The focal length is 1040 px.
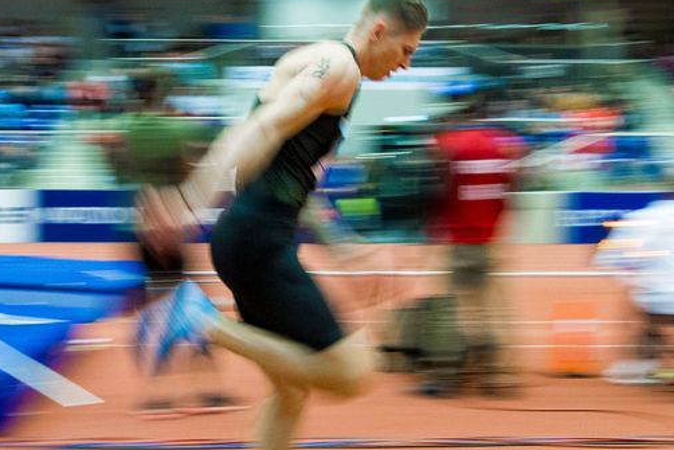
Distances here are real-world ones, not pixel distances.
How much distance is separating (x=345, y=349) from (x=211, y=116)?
470 inches

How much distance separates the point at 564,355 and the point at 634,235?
1.02 meters

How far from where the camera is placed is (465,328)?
6383mm

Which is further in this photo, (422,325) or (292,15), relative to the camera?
(292,15)

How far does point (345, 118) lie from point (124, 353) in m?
4.14

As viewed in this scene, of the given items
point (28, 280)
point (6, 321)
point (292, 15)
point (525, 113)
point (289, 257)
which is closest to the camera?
point (289, 257)

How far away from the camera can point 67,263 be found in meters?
7.81

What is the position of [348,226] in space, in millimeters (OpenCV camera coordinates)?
(121, 15, 11150)

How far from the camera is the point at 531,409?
5996 mm

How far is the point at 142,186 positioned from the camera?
5.69 metres

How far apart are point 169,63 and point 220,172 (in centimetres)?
1467

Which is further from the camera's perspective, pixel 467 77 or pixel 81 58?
pixel 81 58

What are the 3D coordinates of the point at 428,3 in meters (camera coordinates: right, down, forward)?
(1.58, -3.82, 18.18)

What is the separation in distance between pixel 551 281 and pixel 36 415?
602 cm

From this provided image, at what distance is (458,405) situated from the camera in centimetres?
604

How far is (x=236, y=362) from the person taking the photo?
6935 mm

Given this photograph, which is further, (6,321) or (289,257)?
(6,321)

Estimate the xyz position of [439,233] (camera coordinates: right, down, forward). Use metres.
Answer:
(0.63, 0.05, 6.41)

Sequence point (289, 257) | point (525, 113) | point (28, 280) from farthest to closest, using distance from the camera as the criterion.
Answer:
point (525, 113) > point (28, 280) > point (289, 257)

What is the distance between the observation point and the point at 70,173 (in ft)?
41.8

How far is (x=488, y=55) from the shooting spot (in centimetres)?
1739

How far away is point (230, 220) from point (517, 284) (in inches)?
279

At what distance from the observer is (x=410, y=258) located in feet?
33.5
